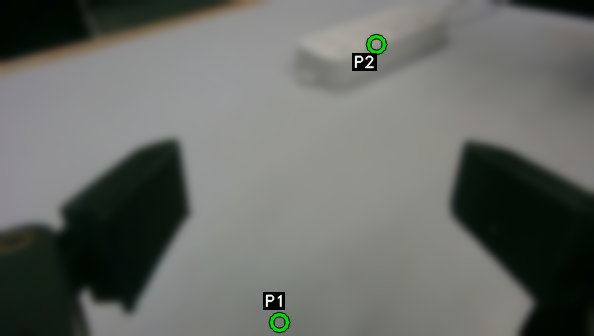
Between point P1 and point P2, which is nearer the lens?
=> Point P1
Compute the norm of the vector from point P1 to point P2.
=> 28cm
